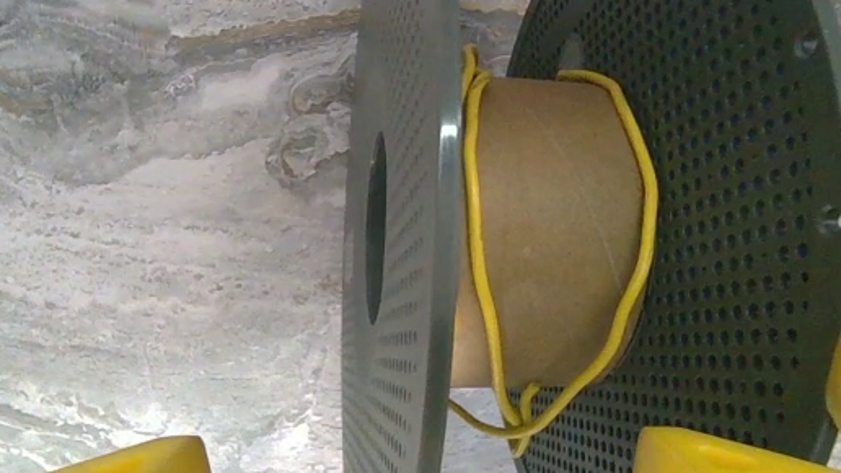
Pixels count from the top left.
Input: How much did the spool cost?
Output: I can't tell the spool's price from a photo.
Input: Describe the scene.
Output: A large spool with two dark, perforated round flanges and a brown cardboard-like core rests on a grey, marbled surface. A yellow cord is looped loosely around the core. Yellow gripper fingers show at the bottom and right edges of the view.
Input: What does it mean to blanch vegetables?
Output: Boil them briefly, then cool them in ice water.
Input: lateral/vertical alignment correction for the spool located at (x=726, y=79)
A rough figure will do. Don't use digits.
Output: right six centimetres / up four centimetres
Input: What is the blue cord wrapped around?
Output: The cord is yellow; it's around a brown core.
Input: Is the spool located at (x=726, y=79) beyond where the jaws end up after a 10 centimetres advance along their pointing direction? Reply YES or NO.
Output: NO
